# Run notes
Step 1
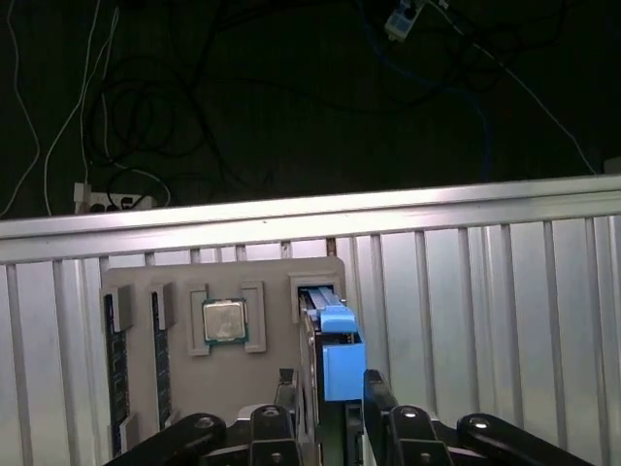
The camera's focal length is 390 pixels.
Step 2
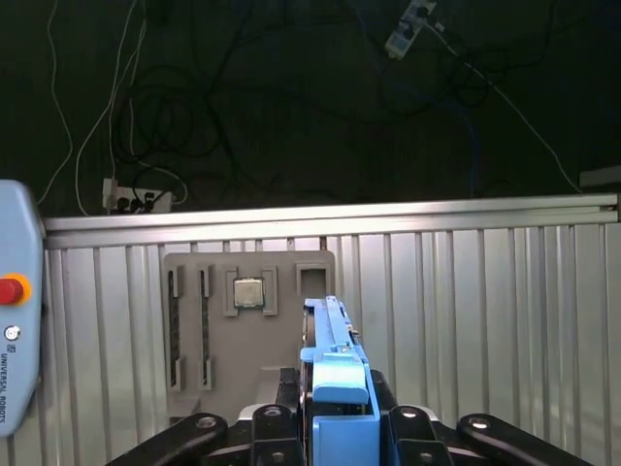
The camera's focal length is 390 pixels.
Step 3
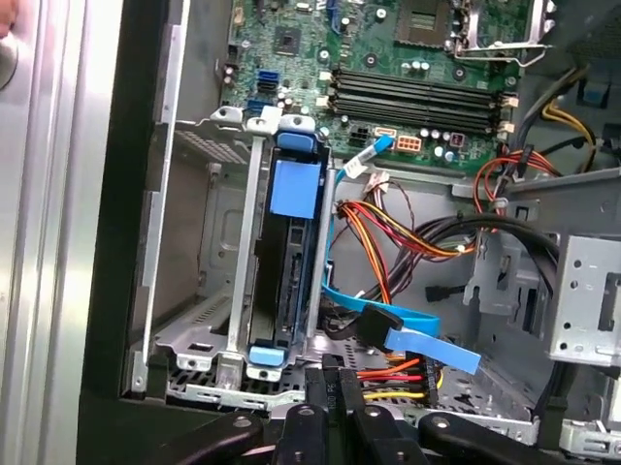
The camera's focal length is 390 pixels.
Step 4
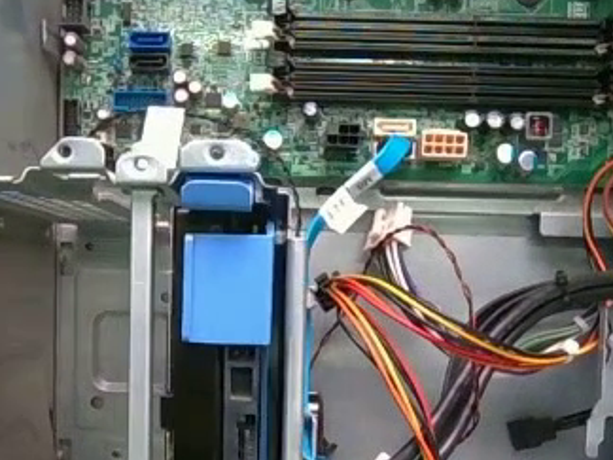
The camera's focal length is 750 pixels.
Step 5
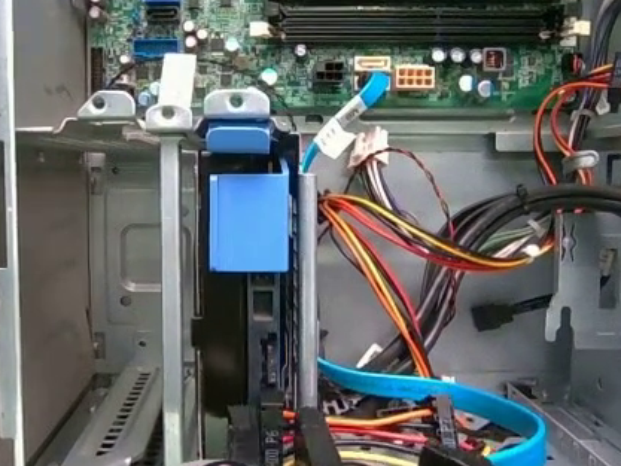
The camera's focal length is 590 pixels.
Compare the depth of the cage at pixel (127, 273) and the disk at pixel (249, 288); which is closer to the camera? disk
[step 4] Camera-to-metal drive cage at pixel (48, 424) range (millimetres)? 302
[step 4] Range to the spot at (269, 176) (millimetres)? 325
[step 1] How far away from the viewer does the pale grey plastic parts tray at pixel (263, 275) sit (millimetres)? 329
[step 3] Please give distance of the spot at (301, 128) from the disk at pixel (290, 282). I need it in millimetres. 76
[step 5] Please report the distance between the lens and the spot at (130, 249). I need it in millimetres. 307
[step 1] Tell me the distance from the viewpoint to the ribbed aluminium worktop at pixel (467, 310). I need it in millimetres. 345
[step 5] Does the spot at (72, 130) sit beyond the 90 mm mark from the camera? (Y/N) Y
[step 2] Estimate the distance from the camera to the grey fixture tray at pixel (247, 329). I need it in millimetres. 466
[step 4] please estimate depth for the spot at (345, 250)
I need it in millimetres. 333
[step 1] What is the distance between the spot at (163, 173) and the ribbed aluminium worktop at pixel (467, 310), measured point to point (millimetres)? 1032
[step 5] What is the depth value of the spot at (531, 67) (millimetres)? 305
